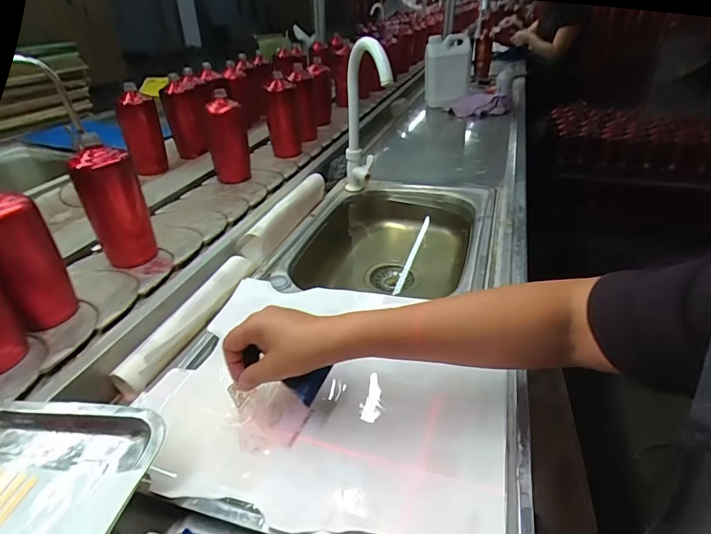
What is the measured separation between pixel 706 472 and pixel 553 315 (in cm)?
16.7

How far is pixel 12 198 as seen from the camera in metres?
0.513

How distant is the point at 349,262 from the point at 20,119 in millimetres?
2102

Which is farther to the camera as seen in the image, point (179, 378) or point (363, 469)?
point (179, 378)

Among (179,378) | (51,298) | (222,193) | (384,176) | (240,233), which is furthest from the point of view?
(384,176)

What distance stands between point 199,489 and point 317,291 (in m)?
0.284

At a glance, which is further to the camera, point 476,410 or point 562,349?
point 476,410

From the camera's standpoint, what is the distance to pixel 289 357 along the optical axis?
39.8 centimetres

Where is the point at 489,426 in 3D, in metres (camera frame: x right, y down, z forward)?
(0.132, 0.157, 0.419)

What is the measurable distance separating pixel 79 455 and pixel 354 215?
723mm

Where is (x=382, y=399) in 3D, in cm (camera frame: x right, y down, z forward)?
(2.8, 13.8, 44.6)

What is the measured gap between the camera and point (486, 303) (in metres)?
0.390

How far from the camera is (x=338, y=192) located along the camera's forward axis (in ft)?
3.217

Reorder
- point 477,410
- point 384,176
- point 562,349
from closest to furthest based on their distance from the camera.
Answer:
point 562,349 < point 477,410 < point 384,176

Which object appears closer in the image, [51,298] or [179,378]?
[179,378]

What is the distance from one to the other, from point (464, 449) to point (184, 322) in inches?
14.83

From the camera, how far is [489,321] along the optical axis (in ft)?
1.279

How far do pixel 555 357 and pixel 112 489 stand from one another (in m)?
0.386

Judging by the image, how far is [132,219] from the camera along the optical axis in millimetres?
680

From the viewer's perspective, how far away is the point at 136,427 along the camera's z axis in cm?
38.1

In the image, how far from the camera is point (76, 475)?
354 mm

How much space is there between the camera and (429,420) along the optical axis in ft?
1.414

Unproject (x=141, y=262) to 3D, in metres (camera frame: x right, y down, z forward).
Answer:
(-0.356, -0.008, 0.708)
